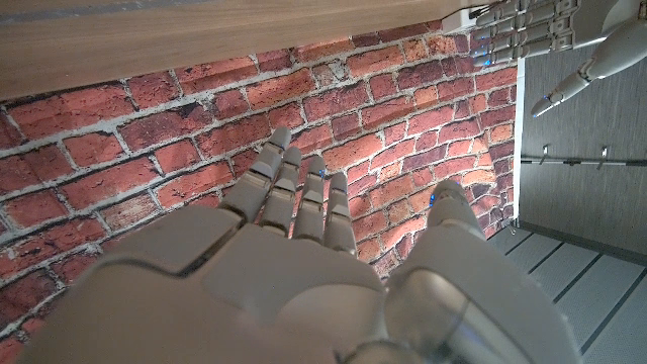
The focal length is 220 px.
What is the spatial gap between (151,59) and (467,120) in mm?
926

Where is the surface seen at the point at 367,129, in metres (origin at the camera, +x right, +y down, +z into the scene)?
(0.115, -0.160, 0.646)

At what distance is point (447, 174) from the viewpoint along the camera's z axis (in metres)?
0.859

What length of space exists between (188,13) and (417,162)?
719 millimetres

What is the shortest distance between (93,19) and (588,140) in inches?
88.35

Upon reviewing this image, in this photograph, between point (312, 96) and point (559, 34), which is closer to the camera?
point (559, 34)

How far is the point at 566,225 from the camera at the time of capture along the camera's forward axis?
1.710 metres

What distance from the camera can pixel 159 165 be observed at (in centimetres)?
53.2

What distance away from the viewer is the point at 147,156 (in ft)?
1.682

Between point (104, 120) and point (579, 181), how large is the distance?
2.441 meters

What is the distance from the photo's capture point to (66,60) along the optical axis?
32.2 cm

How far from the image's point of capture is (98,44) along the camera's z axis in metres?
0.308

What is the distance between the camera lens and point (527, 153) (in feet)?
5.583

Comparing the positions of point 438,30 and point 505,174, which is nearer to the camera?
point 438,30

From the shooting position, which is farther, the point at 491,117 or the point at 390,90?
the point at 491,117

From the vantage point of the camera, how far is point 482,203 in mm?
946

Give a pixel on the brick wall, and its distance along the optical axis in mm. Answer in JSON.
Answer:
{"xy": [122, 172], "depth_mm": 492}

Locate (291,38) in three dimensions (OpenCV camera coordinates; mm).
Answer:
(-82, -320, 515)
